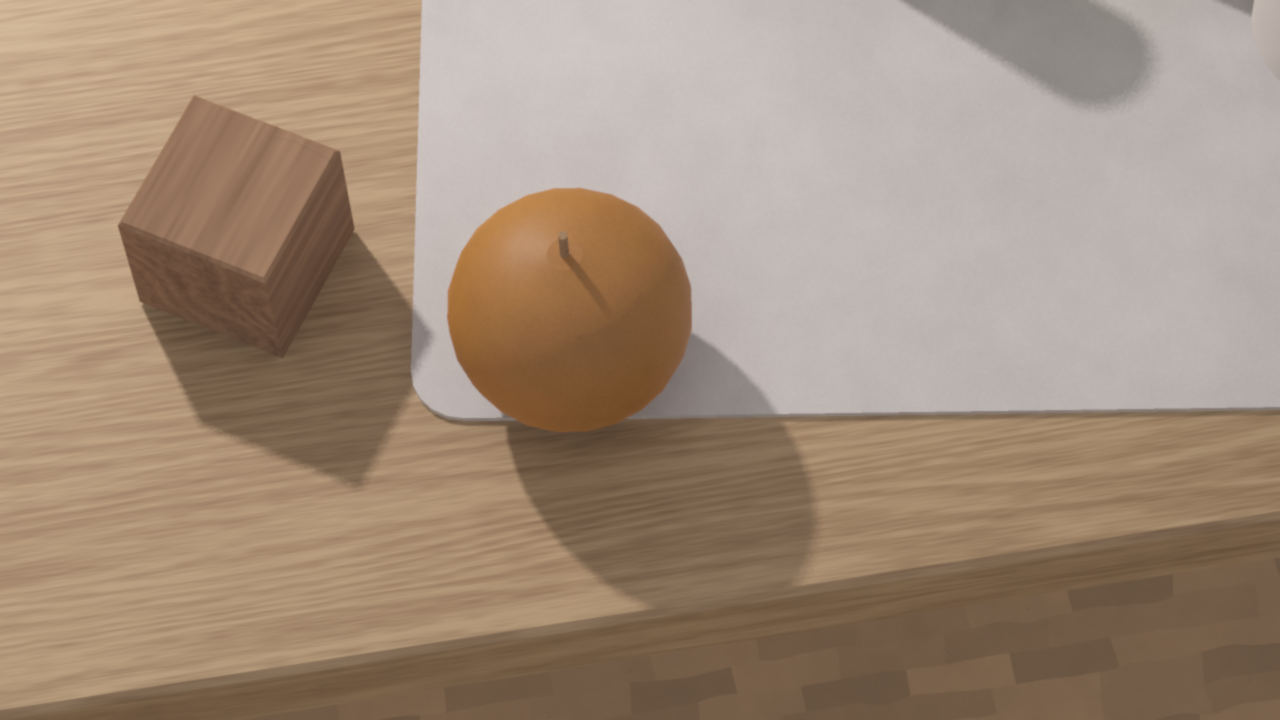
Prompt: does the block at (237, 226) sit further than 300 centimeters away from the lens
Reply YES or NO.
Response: NO.

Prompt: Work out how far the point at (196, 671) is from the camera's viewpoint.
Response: 110.5 centimeters.

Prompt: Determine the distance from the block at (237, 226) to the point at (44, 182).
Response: 8.7 centimeters.

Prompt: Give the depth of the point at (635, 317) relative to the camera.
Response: 108.9 centimeters.

